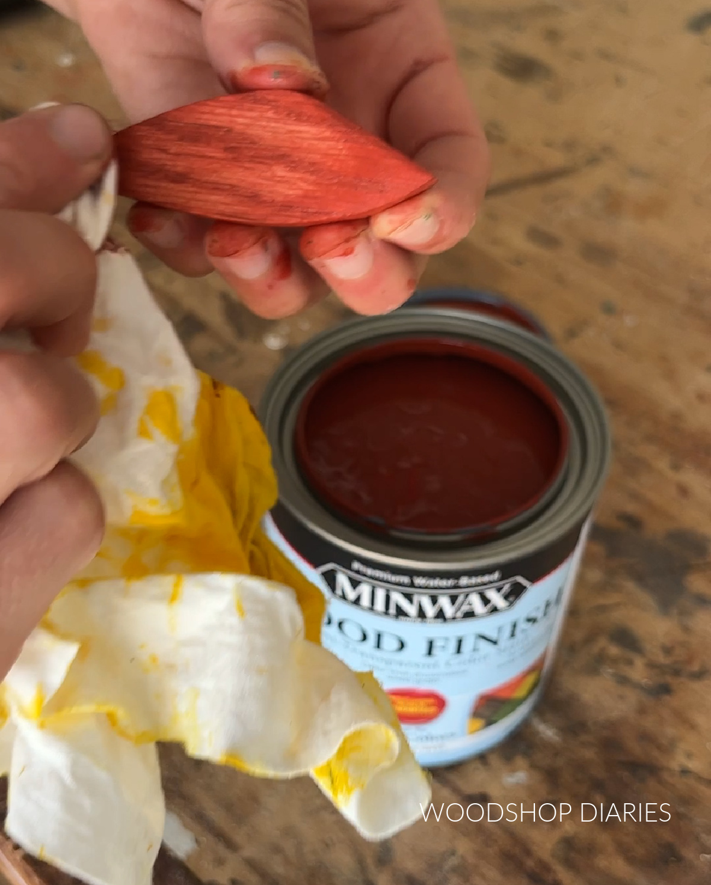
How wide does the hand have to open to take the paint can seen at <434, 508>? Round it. About 11 cm.
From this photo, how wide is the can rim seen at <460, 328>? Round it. About 11 cm.
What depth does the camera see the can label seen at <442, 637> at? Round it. About 38 cm.
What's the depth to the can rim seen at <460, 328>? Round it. About 42 cm.
